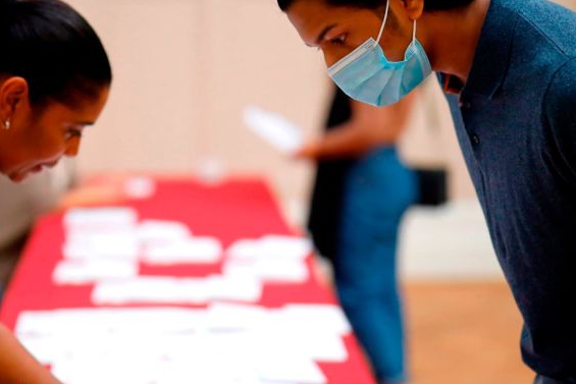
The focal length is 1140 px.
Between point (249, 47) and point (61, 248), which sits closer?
point (61, 248)

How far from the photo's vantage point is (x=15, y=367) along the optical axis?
5.97ft

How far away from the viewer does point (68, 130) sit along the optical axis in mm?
1671

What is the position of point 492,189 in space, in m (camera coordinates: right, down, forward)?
(0.28, 0.00, 1.57)

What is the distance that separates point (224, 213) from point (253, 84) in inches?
111

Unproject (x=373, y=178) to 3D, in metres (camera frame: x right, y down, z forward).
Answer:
(0.30, -0.05, 4.08)

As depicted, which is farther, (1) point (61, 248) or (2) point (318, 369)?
(1) point (61, 248)

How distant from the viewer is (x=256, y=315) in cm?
286

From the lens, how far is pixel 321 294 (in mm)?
3096

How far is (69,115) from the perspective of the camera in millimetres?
1639

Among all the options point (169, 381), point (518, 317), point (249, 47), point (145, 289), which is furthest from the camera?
point (249, 47)

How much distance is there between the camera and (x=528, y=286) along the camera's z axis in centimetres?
156

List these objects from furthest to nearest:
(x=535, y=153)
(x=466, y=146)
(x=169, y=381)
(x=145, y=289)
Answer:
(x=145, y=289), (x=169, y=381), (x=466, y=146), (x=535, y=153)

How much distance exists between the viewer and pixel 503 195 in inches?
60.5

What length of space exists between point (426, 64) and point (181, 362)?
3.56 feet

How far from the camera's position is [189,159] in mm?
7203

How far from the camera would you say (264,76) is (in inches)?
282

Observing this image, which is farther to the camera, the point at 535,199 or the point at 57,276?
the point at 57,276

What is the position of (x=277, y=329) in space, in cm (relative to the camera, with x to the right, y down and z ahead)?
(-2, 33, 270)

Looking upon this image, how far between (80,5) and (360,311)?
347cm

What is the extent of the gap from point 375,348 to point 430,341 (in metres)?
1.30

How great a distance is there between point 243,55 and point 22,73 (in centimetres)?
558

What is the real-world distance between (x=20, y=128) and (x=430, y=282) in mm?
5269
